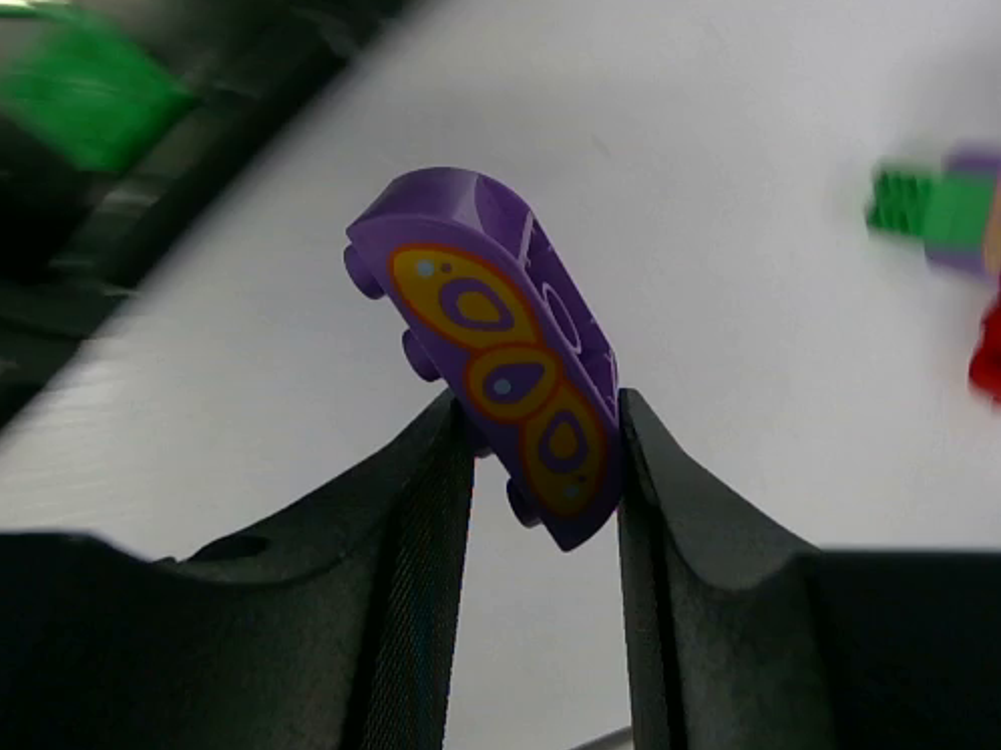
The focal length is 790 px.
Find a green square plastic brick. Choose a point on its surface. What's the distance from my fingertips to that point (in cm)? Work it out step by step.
Where the fingertips would meet: at (544, 398), depth ≈ 14.9 cm
Green square plastic brick: at (89, 93), depth ≈ 20.5 cm
Ahead = object depth − fingertip depth = 20.5 − 14.9 = 5.6 cm
Right of the fingertips ≈ -12.2 cm
Down from the fingertips ≈ -7.3 cm
Distance = √(ahead² + right² + down²) = √(5.6² + (-12.2)² + (-7.3)²) = 15.3 cm
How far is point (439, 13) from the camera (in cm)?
26.0
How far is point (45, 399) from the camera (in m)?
0.240
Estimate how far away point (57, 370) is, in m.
0.206
